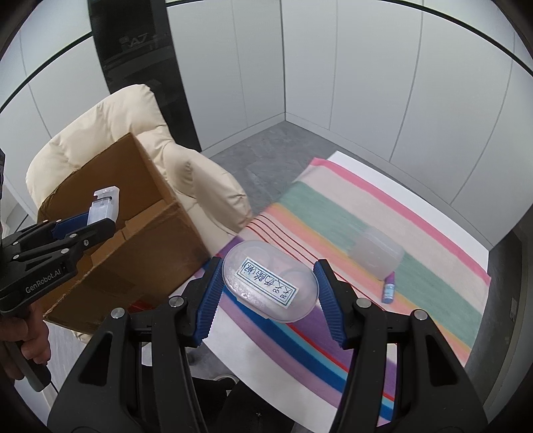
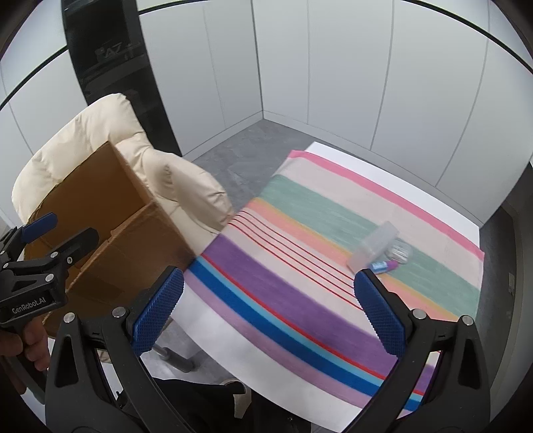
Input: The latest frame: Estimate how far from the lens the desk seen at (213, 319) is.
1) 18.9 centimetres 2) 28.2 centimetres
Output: 2
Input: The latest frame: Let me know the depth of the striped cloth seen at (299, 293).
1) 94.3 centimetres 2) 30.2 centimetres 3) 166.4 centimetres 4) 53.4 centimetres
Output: 2
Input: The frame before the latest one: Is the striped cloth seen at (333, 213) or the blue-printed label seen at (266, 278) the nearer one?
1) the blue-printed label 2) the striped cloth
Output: 1
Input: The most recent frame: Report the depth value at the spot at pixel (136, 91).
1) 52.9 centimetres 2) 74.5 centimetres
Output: 2
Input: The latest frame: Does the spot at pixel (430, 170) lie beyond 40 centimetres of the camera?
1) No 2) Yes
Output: 2
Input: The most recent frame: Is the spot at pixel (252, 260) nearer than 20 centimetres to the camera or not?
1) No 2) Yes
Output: 1
